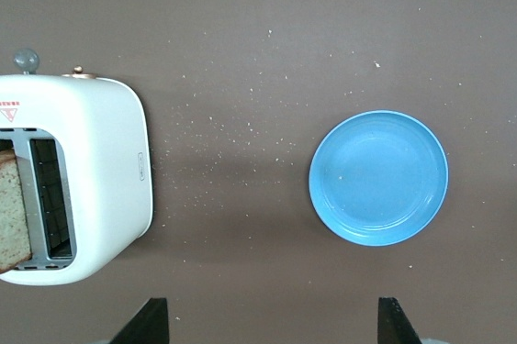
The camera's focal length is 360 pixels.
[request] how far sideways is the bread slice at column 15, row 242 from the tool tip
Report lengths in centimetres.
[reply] 27 left
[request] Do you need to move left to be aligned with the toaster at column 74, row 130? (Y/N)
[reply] Y
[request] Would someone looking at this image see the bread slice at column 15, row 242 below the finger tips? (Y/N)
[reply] N
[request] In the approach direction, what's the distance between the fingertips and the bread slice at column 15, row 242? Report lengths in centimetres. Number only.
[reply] 18
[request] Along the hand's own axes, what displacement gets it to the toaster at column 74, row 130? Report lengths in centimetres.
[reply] 21 left; 9 up; 19 forward
